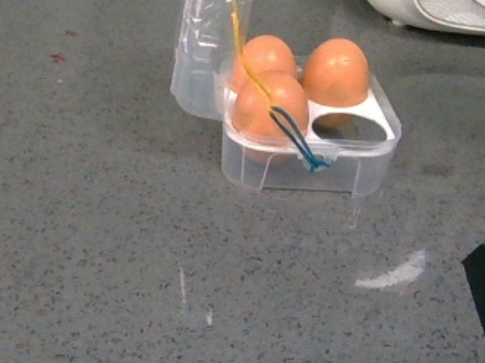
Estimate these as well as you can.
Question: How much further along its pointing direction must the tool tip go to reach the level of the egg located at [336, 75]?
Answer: Only counting the approach direction, the egg located at [336, 75] is forward of the fingertip plane by 24.0cm.

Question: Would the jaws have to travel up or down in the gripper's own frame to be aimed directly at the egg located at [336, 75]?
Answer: In gripper coordinates, pointing straight at the egg located at [336, 75] requires the gripper to move down.

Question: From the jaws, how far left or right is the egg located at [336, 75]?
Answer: Centering the tool tip on the egg located at [336, 75] calls for a sideways translation of 8.6cm to the right.

